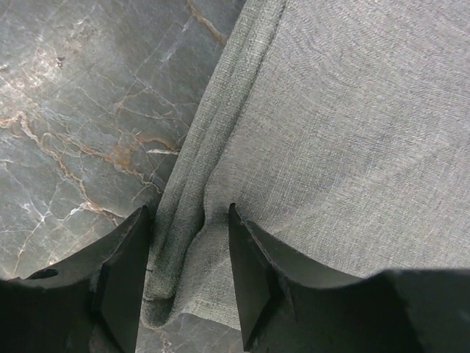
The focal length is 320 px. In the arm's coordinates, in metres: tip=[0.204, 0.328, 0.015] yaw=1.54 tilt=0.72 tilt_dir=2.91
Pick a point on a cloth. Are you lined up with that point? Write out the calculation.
Cloth: pixel (346, 137)
Going straight down, the gripper lands at: (187, 211)
Offset right in the image ~ 0.080 m
Offset up in the image ~ 0.034 m
Image right, in the arm's axes = (cos(yaw), sin(yaw)) = (cos(1.54), sin(1.54)) = (0.031, 1.000)
Image up, in the arm's axes = (-sin(yaw), cos(yaw)) = (-1.000, 0.031)
Move = offset right * image right + offset up * image up = 0.080 * (0.031, 1.000) + 0.034 * (-1.000, 0.031) = (-0.032, 0.081) m
New position = tip + move = (0.204, 0.328) + (-0.032, 0.081) = (0.172, 0.409) m
Distance to move = sqrt((-0.032)**2 + 0.081**2) = 0.087 m
Lined up (within 0.02 m)? 0.087 >= 0.02, so no
